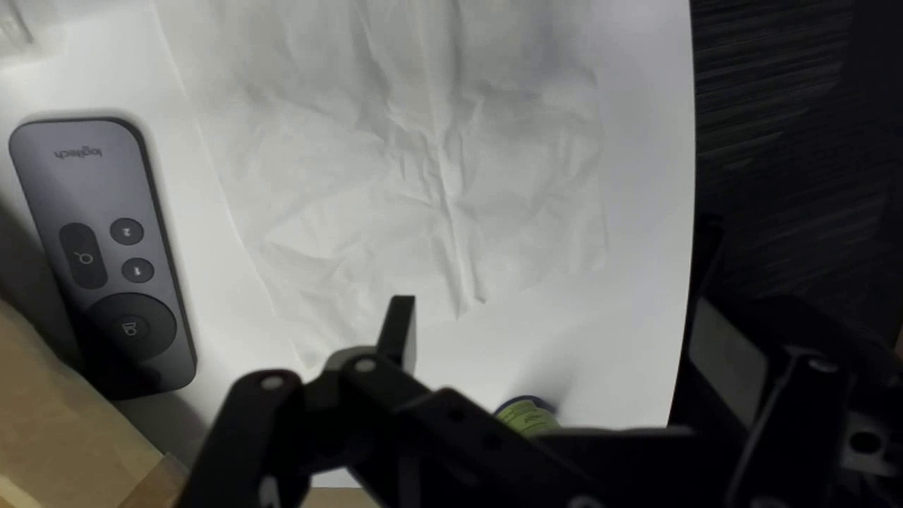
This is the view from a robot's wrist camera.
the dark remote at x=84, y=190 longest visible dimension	138 millimeters
